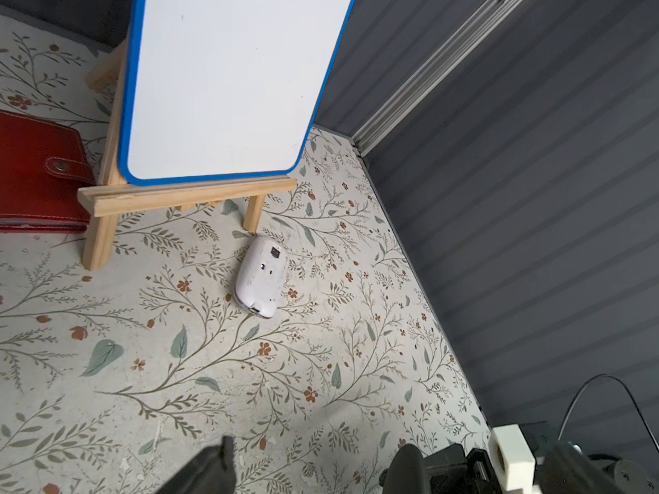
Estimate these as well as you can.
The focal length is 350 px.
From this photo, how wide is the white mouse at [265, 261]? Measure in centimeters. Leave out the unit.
5.3
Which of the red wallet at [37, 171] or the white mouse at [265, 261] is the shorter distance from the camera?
red wallet
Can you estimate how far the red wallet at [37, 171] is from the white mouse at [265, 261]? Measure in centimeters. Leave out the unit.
21.1
